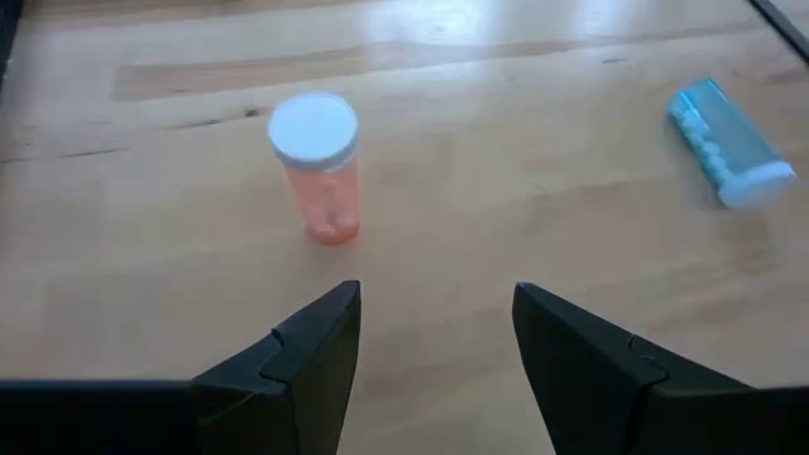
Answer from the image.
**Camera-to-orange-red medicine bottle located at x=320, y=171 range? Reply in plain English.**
About 12.0cm.

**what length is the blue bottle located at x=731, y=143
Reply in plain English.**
Approximately 6.1cm.

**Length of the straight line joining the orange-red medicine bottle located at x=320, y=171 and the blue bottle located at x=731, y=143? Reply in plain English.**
Around 18.1cm.

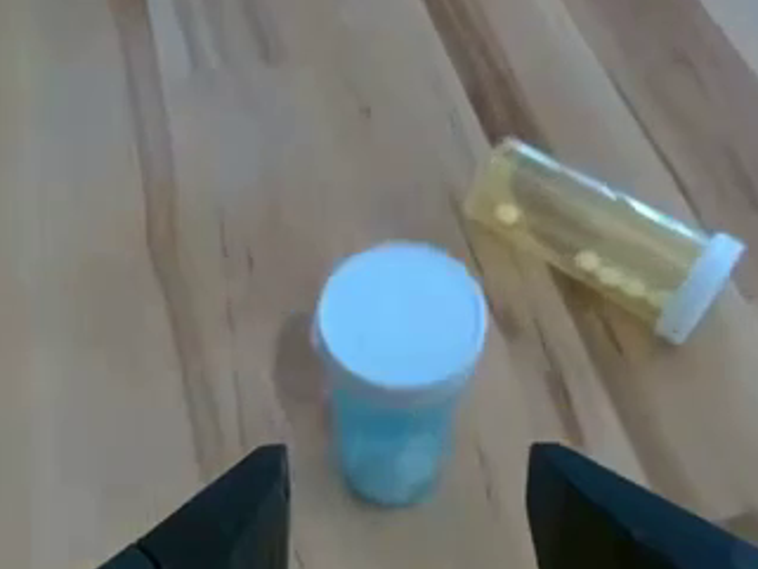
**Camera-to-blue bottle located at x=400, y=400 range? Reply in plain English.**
About 11.2cm.

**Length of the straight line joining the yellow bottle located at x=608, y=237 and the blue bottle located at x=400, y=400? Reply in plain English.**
Around 9.9cm.

